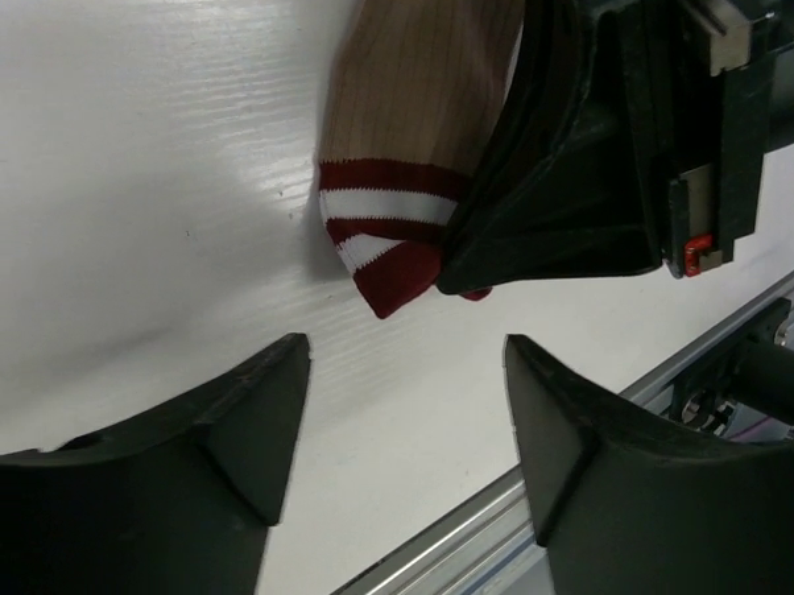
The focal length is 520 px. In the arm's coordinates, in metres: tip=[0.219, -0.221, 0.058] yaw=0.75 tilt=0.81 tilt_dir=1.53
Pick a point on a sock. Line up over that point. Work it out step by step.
Sock: pixel (424, 61)
Going straight down, the gripper lands at: (324, 290)
Offset right in the picture: about 0.043 m
Offset up in the picture: about 0.078 m
Picture right, in the arm's axes = (cos(yaw), sin(yaw)) = (cos(0.75), sin(0.75)) = (0.732, 0.682)
Picture up, in the arm's axes = (-sin(yaw), cos(yaw)) = (-0.682, 0.732)
Move = offset right * picture right + offset up * picture up = 0.043 * (0.732, 0.682) + 0.078 * (-0.682, 0.732) = (-0.022, 0.086) m
Target = tip + move = (0.219, -0.221) + (-0.022, 0.086) = (0.197, -0.135) m
Distance to move = sqrt((-0.022)^2 + 0.086^2) = 0.089 m
Lined up already (within 0.02 m)? 0.089 >= 0.02, so no
